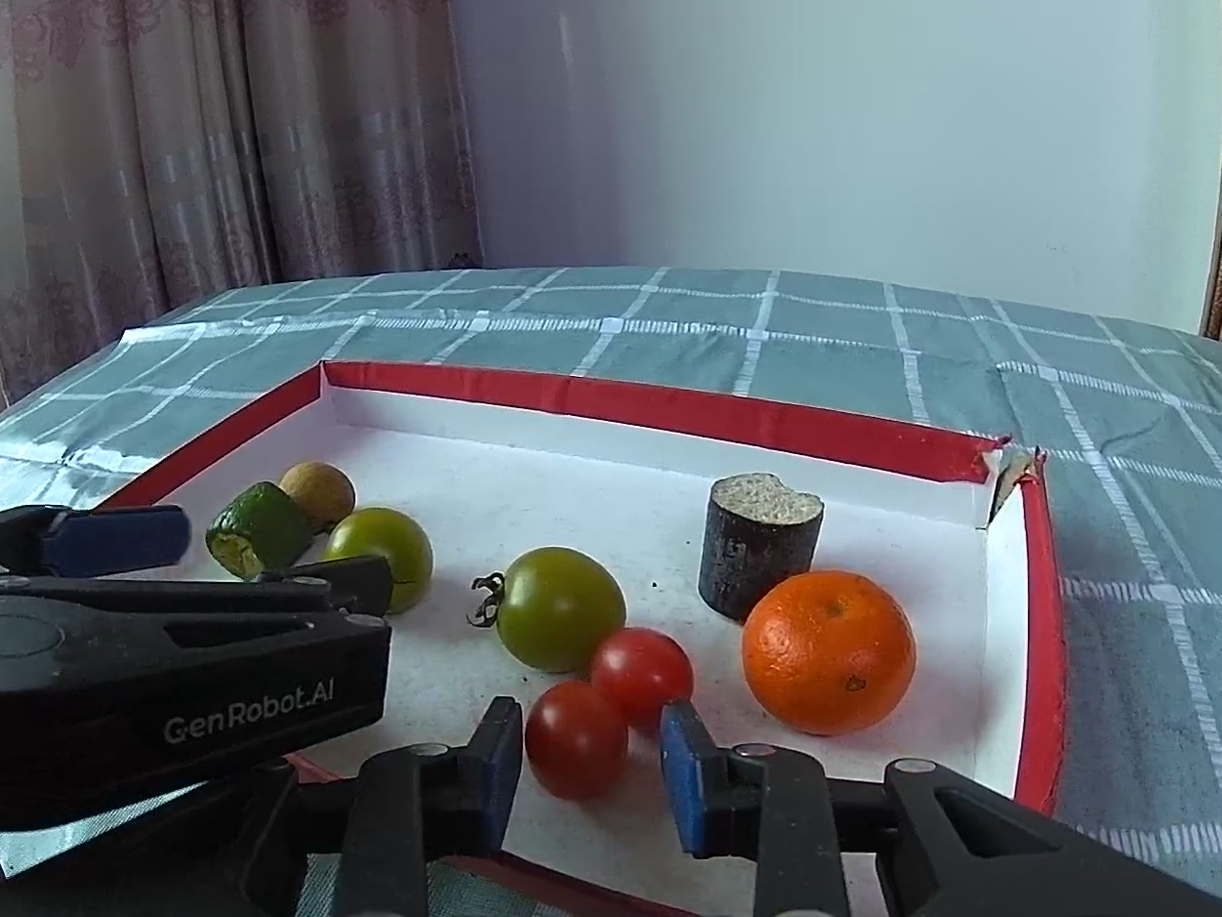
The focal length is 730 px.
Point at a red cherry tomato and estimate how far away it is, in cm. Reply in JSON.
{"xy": [575, 734], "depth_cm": 16.2}
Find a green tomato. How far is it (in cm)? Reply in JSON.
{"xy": [558, 602], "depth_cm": 19.2}
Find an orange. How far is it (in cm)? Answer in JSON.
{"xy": [824, 646], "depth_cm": 16.6}
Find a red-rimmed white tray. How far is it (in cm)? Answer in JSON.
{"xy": [504, 466], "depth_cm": 30.6}
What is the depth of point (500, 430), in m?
0.32
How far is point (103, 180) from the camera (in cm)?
71.6
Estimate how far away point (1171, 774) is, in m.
0.15
